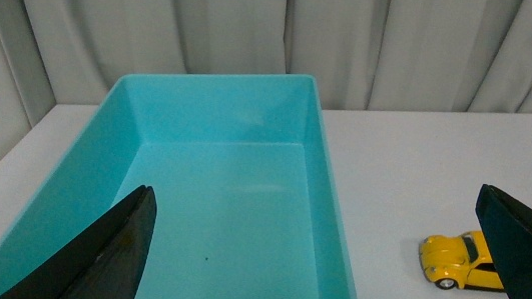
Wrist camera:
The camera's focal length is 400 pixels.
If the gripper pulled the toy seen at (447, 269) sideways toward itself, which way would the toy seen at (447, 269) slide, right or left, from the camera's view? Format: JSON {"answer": "left"}
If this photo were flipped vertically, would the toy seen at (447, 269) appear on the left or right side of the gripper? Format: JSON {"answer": "right"}
